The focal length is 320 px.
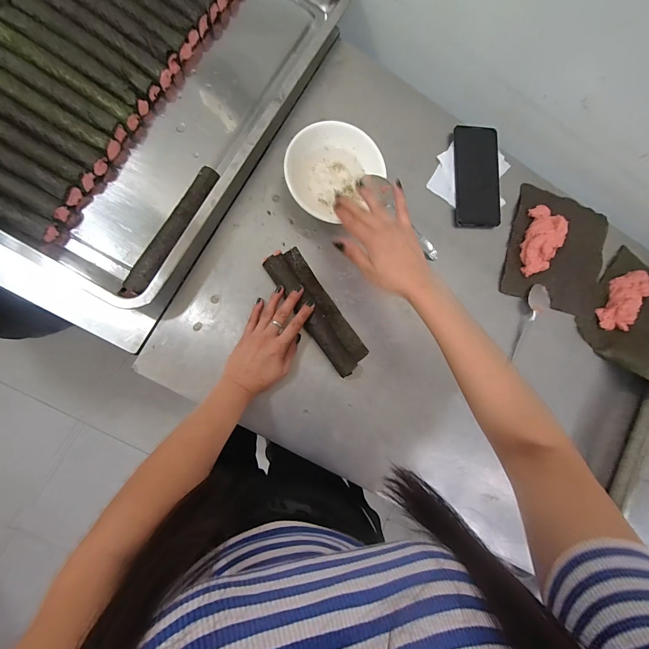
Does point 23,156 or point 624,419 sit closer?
point 23,156

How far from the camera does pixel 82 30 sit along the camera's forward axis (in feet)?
1.392

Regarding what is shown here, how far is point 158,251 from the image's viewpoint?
1.410ft

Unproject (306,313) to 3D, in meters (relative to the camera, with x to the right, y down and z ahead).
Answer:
(-0.025, -0.015, 0.444)

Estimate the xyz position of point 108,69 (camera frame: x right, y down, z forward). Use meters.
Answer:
(-0.289, -0.341, 0.426)

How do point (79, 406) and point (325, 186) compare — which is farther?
point (79, 406)

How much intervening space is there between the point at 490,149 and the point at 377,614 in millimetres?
630

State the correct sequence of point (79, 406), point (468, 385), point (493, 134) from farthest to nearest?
1. point (79, 406)
2. point (493, 134)
3. point (468, 385)

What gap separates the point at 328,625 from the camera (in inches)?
5.98

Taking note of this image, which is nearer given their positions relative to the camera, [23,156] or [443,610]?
[443,610]

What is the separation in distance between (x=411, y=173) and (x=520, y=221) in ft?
0.681

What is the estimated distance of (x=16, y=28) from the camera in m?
0.409

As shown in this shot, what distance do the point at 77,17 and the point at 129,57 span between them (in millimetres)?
80

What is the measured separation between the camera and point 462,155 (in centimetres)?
52.1

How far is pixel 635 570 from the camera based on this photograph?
196mm

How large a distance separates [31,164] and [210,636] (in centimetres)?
53.7

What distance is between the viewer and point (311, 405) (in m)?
0.472

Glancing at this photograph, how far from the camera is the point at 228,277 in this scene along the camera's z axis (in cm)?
46.3

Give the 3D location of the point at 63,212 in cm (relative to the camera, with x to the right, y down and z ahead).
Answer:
(-34.4, -14.7, 41.9)

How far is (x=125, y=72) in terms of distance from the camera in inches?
16.93

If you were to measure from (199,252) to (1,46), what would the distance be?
1.126ft

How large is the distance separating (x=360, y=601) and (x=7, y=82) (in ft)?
2.169

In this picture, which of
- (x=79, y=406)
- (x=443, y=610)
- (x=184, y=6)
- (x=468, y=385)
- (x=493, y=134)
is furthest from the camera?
(x=79, y=406)
